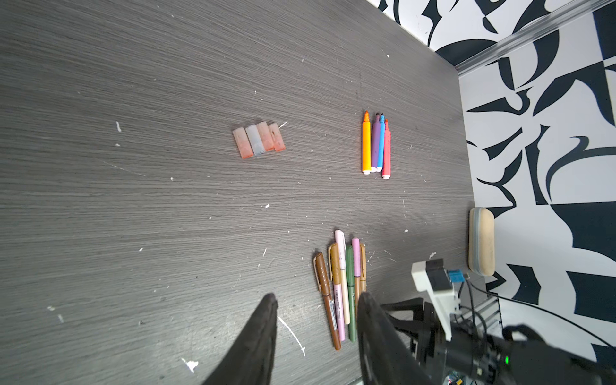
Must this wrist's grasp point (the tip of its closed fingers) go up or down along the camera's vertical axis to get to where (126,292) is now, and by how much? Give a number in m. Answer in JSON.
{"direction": "down", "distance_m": 0.048}

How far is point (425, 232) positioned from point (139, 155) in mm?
547

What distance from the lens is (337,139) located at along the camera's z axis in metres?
0.392

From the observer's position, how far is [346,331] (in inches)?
13.67

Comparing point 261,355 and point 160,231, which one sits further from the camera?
point 160,231

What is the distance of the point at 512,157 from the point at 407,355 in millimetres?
852

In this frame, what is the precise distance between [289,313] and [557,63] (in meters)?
0.911

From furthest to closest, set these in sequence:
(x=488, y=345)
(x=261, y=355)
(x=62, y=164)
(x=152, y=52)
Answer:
(x=488, y=345) → (x=152, y=52) → (x=62, y=164) → (x=261, y=355)

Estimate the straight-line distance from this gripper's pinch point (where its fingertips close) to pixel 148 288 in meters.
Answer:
0.216

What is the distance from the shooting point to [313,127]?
1.199ft

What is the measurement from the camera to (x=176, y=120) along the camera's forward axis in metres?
0.253

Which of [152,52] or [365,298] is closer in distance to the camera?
[365,298]

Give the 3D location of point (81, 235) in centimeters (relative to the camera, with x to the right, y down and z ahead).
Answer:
(-21.5, 4.5, 19.8)

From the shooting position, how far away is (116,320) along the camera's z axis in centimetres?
20.3

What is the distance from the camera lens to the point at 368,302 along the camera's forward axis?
0.279ft

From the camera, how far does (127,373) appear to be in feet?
0.665

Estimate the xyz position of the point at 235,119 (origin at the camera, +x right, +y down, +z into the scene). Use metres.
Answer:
(-0.109, -0.081, 0.291)

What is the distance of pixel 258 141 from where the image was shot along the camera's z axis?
29.1cm

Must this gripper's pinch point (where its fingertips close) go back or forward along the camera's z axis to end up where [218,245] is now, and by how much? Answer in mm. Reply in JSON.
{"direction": "forward", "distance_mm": 166}

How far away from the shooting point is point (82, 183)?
202 millimetres

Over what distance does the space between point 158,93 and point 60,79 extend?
7.5 cm

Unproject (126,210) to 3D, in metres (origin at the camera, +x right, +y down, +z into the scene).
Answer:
(-0.191, 0.025, 0.217)

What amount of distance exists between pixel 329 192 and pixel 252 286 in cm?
17.6

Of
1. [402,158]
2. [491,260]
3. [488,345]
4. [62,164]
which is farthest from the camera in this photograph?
[491,260]

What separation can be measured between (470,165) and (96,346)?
957mm

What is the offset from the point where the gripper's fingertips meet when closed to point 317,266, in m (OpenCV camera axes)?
(0.004, 0.065, 0.229)
